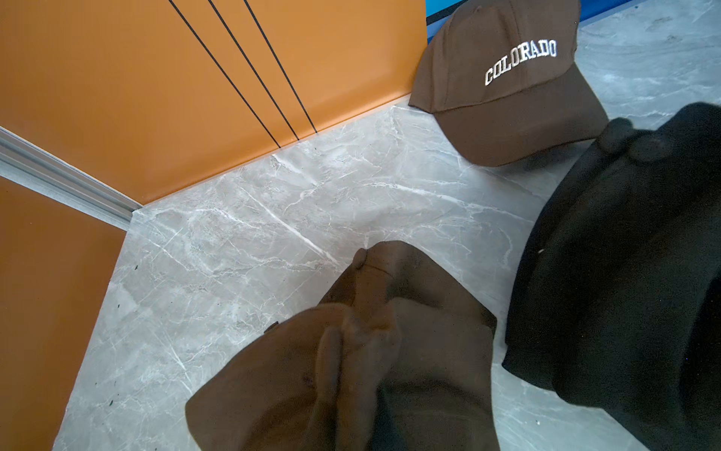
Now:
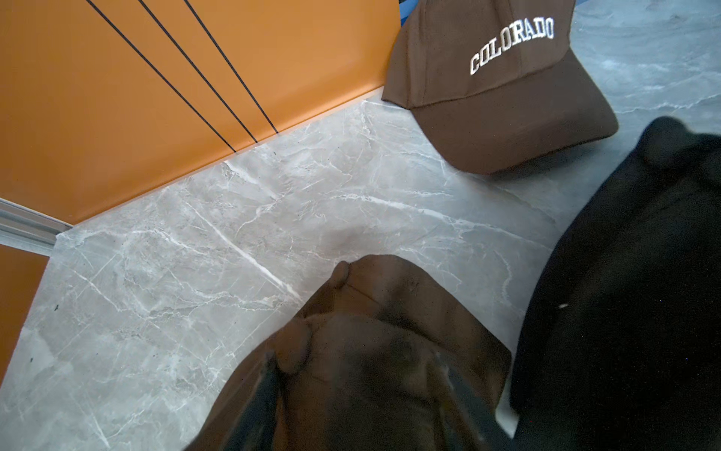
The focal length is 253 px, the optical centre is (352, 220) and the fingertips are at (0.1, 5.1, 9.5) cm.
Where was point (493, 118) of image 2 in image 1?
[502, 121]
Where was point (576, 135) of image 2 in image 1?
[571, 135]
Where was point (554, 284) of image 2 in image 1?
[535, 241]
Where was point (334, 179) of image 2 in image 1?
[366, 170]
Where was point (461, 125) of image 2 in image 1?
[475, 127]
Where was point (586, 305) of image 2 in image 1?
[554, 248]
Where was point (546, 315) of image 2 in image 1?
[529, 264]
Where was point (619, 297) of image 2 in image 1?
[575, 240]
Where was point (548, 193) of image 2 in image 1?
[547, 184]
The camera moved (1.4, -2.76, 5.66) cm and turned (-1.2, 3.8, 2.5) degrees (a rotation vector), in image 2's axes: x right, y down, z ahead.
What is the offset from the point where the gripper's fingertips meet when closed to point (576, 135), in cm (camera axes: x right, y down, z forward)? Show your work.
In image 1: (571, 135)
Lens distortion: small
Corrected for the turn = (571, 135) rotated by (1.2, -3.8, -2.5) degrees = (541, 125)
Shift in x = 541 - 576 = -35 px
Pixels from centre = 541 - 352 = 189 px
Depth = (focal length * move right - pixels from centre * move ahead) / shift = (253 * 1.4 - 189 * 5.66) / (-35) = (354.2 - 1069.74) / (-35) = -715.54 / (-35) = 20.4 cm
Right of the camera ~ 18.1 cm
Down from the camera ~ -6.4 cm
Offset = (right, down, depth) - fingertips = (18.1, -6.4, 20.4) - (0.1, 5.1, 9.5) = (18.0, -11.5, 10.9) cm
If I closed now, would that point be between the fingertips? no
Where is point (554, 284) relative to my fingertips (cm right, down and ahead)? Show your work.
In image 1: (535, 241)
Lens distortion: small
Corrected for the turn = (535, 241) rotated by (1.2, -3.8, -2.5) degrees = (511, 228)
Shift in y = 228 - 284 = -56 px
Pixels from centre = 228 - 220 = 8 px
Depth = (focal length * move down - pixels from centre * move ahead) / shift = (253 * (-2.76) - 8 * 5.66) / (-56) = (-698.28 - 45.28) / (-56) = -743.56 / (-56) = 13.3 cm
Right of the camera ~ 10.7 cm
Down from the camera ~ 3.2 cm
Offset = (right, down, depth) - fingertips = (10.7, 3.2, 13.3) - (0.1, 5.1, 9.5) = (10.6, -1.9, 3.8) cm
If I closed now, would that point be between the fingertips? no
